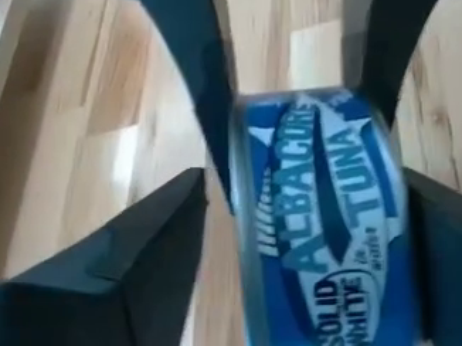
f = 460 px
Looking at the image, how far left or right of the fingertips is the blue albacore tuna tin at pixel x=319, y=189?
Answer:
0.1 centimeters to the right
